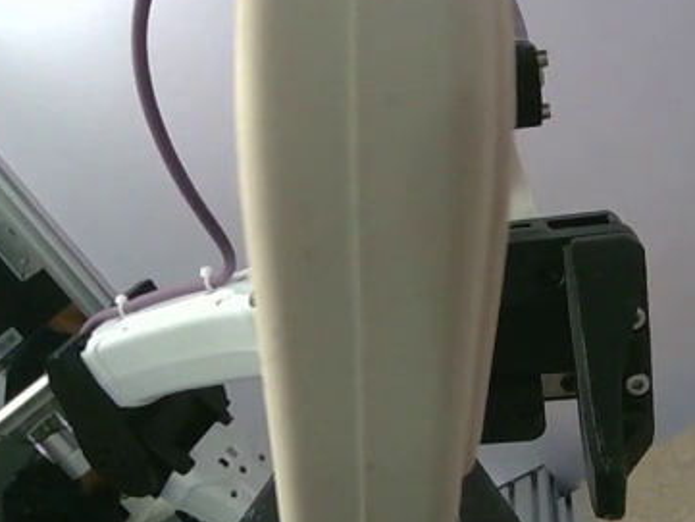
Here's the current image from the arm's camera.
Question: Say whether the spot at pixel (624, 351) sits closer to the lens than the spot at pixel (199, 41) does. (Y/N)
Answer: Y

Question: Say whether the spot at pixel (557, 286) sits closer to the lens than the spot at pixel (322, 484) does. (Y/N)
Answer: N

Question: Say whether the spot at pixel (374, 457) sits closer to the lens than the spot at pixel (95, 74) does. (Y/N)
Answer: Y

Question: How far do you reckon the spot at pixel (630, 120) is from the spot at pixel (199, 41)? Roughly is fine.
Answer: about 42 cm

